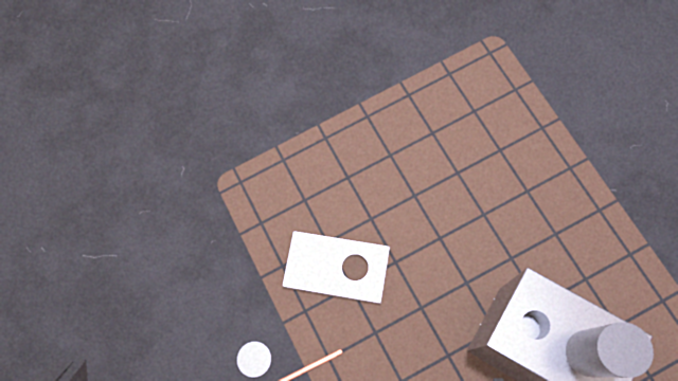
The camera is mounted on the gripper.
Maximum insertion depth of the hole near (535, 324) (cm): 2.1 cm
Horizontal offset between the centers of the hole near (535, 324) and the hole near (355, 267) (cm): 10.0 cm
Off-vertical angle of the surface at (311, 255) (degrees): 90 degrees
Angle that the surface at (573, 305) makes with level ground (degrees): 0 degrees
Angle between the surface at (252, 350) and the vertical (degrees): 90 degrees
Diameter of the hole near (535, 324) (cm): 1.4 cm
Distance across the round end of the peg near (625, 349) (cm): 2.2 cm
